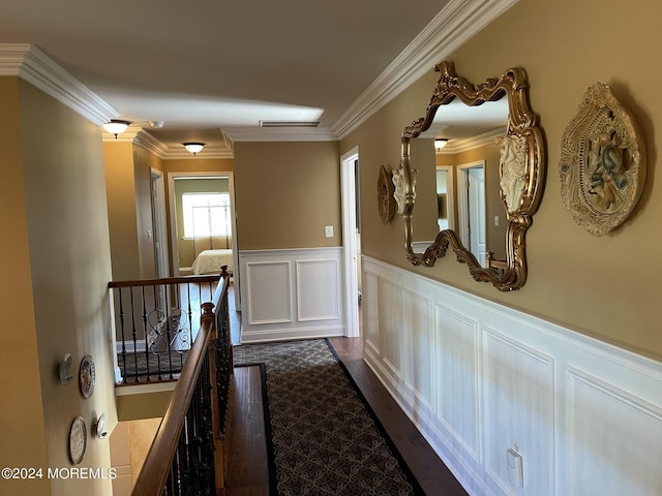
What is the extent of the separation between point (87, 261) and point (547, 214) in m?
3.33

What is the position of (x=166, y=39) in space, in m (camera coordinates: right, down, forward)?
(-0.89, -1.12, 2.48)

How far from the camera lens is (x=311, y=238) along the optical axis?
5406mm

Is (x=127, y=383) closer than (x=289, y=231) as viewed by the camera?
Yes

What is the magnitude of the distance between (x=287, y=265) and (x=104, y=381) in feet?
7.31

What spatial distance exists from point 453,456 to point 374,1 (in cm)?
238

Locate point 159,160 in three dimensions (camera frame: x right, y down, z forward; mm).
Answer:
(-2393, -1222, 6465)

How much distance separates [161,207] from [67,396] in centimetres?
387

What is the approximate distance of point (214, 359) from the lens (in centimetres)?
256

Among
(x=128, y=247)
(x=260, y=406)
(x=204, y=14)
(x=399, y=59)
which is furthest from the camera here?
(x=128, y=247)

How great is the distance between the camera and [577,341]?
61.0 inches

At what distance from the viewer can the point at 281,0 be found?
6.80ft

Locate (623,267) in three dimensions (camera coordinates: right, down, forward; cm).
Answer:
(86, 6, 136)

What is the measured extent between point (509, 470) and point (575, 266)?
3.33ft

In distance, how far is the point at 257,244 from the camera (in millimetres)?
5309

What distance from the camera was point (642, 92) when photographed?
1.26 m

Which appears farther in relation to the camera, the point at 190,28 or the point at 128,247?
the point at 128,247

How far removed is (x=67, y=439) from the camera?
3.05 m

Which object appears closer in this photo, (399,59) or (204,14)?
(204,14)

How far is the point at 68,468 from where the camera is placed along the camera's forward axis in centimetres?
306

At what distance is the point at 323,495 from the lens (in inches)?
95.4

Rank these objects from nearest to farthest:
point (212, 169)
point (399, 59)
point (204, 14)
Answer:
1. point (204, 14)
2. point (399, 59)
3. point (212, 169)

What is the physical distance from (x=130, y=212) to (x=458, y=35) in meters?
4.04
